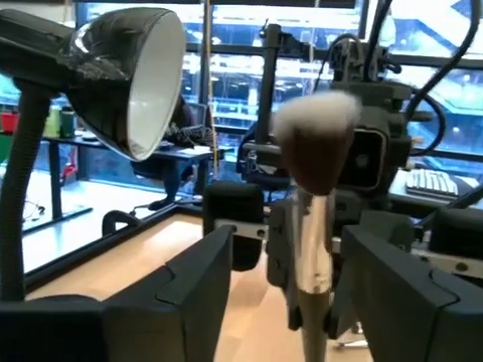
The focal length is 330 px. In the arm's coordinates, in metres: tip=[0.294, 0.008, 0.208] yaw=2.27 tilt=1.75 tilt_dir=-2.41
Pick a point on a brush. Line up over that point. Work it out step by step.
Brush: pixel (316, 119)
Going straight down, the gripper lands at: (290, 240)
Offset right in the picture ≈ -0.002 m
Offset up in the picture ≈ -0.022 m, ignoring height (the point only appears above the landing spot because of the viewpoint)
Picture right, in the arm's axes = (cos(yaw), sin(yaw)) = (cos(2.27), sin(2.27)) = (-0.644, 0.765)
Picture up, in the arm's axes = (-sin(yaw), cos(yaw)) = (-0.765, -0.644)
Move = offset right * picture right + offset up * picture up = -0.002 * (-0.644, 0.765) + (-0.022) * (-0.765, -0.644) = (0.018, 0.013) m
Goal = tip + move = (0.294, 0.008) + (0.018, 0.013) = (0.312, 0.021) m
Distance to move = sqrt(0.018^2 + 0.013^2) = 0.022 m
Already lined up (within 0.02 m)? 0.022 >= 0.02, so no
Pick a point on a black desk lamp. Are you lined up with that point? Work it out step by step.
Black desk lamp: pixel (109, 63)
Going straight down, the gripper lands at: (290, 240)
Offset right in the picture ≈ -0.140 m
Offset up in the picture ≈ 0.157 m
Picture right, in the arm's axes = (cos(yaw), sin(yaw)) = (cos(2.27), sin(2.27)) = (-0.644, 0.765)
Picture up, in the arm's axes = (-sin(yaw), cos(yaw)) = (-0.765, -0.644)
Move = offset right * picture right + offset up * picture up = -0.140 * (-0.644, 0.765) + 0.157 * (-0.765, -0.644) = (-0.030, -0.208) m
Goal = tip + move = (0.294, 0.008) + (-0.030, -0.208) = (0.264, -0.200) m
Distance to move = sqrt((-0.030)^2 + (-0.208)^2) = 0.210 m
Lined up (within 0.02 m)? 0.210 >= 0.02, so no
